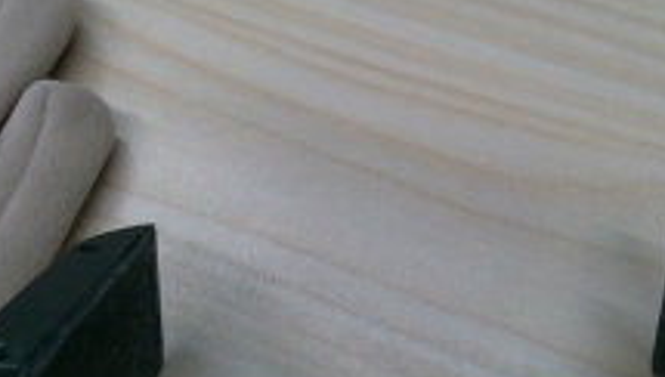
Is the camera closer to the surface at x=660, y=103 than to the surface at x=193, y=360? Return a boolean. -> False
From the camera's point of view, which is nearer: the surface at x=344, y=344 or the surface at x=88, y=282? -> For the surface at x=344, y=344 versus the surface at x=88, y=282, closer to the camera is the surface at x=88, y=282.
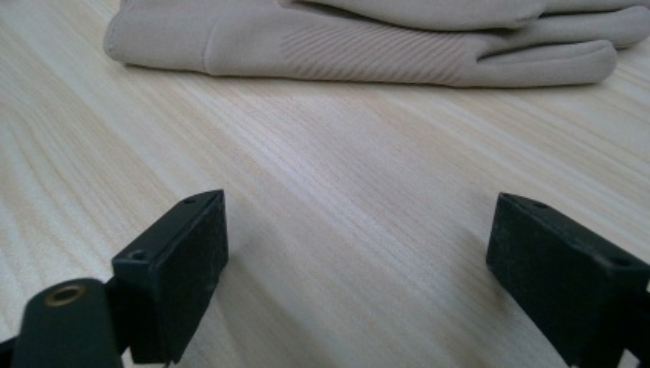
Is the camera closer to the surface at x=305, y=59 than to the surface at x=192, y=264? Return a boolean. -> False
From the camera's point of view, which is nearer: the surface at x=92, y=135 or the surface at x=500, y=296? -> For the surface at x=92, y=135 versus the surface at x=500, y=296, closer to the camera is the surface at x=500, y=296.
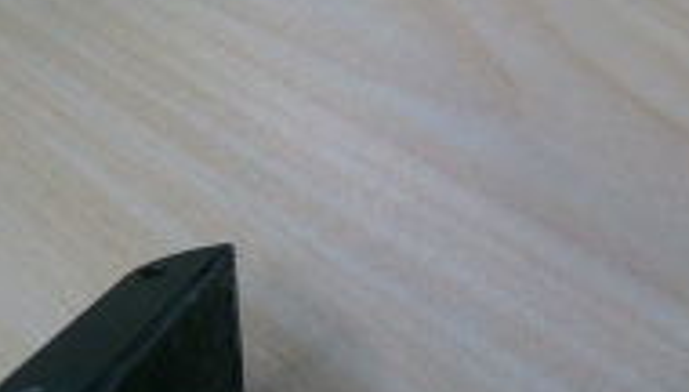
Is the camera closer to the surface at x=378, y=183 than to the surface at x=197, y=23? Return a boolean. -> True
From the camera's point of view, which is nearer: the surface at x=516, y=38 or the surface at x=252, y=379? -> For the surface at x=516, y=38 versus the surface at x=252, y=379, closer to the camera is the surface at x=252, y=379.
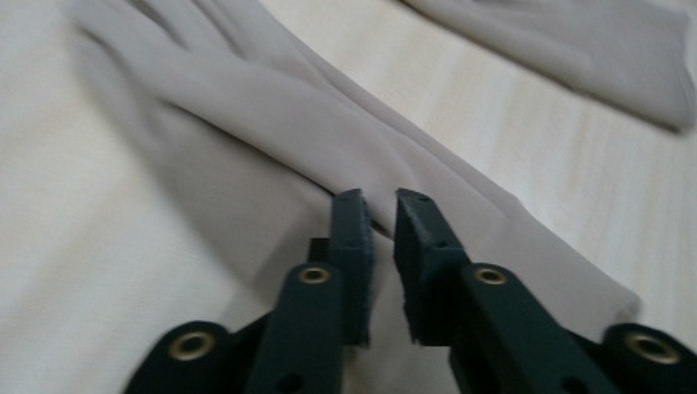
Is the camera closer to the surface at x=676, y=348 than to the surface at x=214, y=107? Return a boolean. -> True
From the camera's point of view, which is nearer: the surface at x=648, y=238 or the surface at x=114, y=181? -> For the surface at x=648, y=238 versus the surface at x=114, y=181, closer to the camera is the surface at x=114, y=181.
